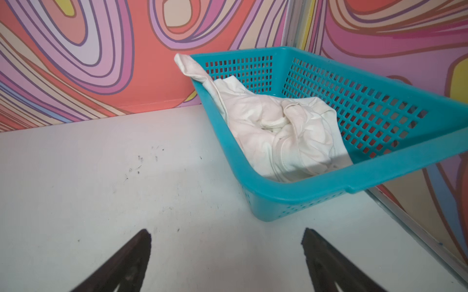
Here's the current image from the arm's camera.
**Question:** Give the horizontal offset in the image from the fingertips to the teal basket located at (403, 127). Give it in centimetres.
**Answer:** Right by 22.1 cm.

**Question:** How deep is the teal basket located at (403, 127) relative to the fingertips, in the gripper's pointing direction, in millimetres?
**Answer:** About 125 mm.

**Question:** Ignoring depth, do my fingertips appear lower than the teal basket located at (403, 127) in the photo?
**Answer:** Yes.

